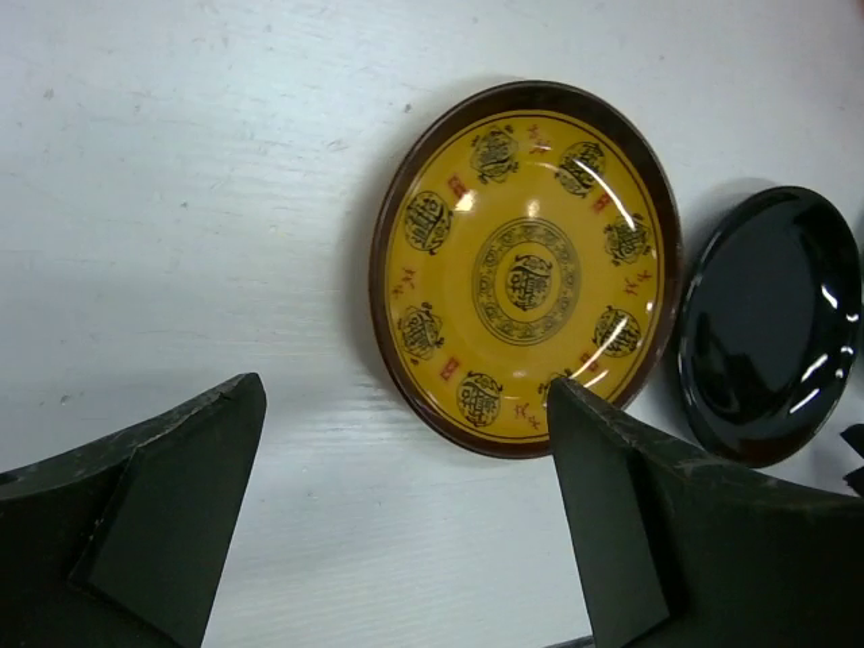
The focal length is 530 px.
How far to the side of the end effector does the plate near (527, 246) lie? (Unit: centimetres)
right: 5
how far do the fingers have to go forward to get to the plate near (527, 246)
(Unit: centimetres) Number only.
9
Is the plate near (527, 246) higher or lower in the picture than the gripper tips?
higher
